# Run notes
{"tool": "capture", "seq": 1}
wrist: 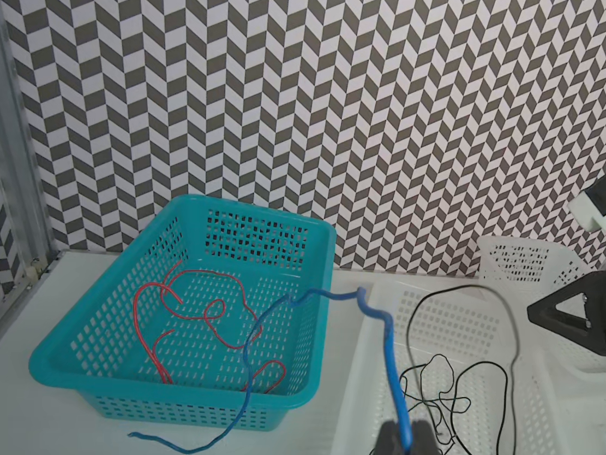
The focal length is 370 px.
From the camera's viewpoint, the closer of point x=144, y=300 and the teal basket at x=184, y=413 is the teal basket at x=184, y=413.
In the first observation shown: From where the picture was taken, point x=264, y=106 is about 60.7 centimeters away.
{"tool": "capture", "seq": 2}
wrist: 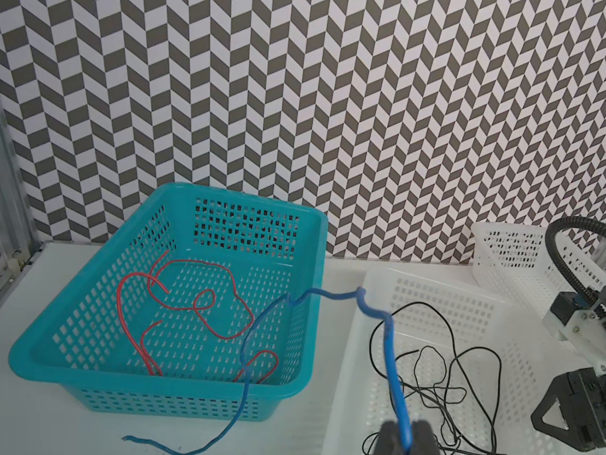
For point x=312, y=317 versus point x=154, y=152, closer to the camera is point x=312, y=317.
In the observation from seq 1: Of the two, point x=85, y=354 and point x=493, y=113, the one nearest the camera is point x=85, y=354.
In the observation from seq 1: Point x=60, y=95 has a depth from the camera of 61.2 centimeters.
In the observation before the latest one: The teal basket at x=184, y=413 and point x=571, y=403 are 57.1 centimeters apart.
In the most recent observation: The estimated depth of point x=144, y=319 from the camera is 56.9 centimeters.
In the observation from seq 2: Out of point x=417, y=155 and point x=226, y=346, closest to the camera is point x=226, y=346.
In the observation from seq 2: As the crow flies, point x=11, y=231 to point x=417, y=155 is 65.0 centimeters.
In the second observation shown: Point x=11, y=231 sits 67.6 centimeters from the camera.
